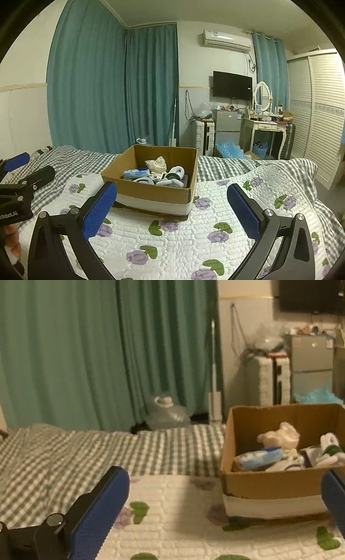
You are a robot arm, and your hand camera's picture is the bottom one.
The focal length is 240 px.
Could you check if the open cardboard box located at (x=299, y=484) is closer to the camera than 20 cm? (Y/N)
N
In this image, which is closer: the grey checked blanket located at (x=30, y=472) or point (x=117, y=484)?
Point (x=117, y=484)
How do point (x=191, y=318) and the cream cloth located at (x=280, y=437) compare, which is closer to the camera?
The cream cloth located at (x=280, y=437)
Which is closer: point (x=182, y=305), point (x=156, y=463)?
Point (x=156, y=463)
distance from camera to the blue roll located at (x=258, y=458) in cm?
34.3 cm
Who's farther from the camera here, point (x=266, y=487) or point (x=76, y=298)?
Point (x=76, y=298)
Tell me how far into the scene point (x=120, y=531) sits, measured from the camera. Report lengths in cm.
33.2 cm
